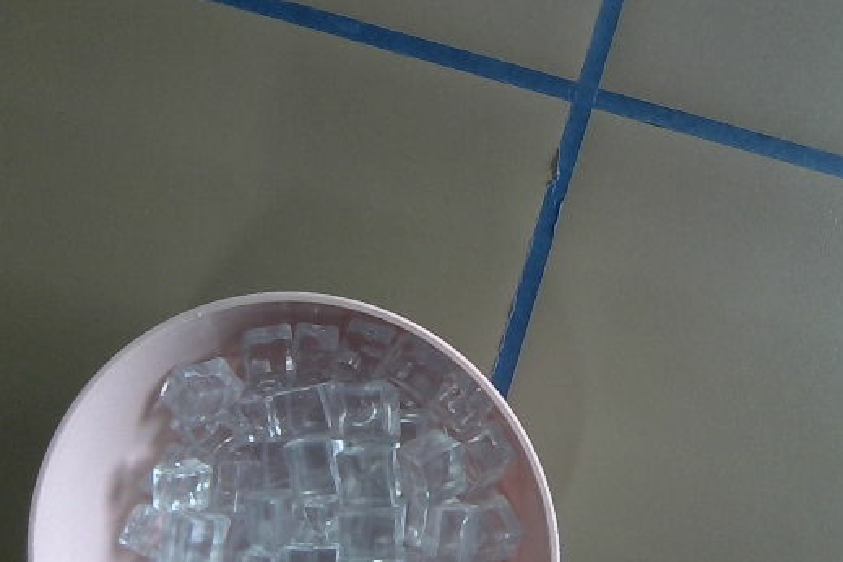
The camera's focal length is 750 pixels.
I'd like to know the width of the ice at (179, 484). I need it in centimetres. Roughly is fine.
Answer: Probably around 2 cm.
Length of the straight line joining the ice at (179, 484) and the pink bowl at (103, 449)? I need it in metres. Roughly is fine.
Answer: It comes to 0.03 m.
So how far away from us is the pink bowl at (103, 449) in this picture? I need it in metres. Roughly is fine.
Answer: 0.31 m, roughly.
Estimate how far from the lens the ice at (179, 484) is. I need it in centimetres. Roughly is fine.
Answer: Roughly 32 cm from the viewpoint.
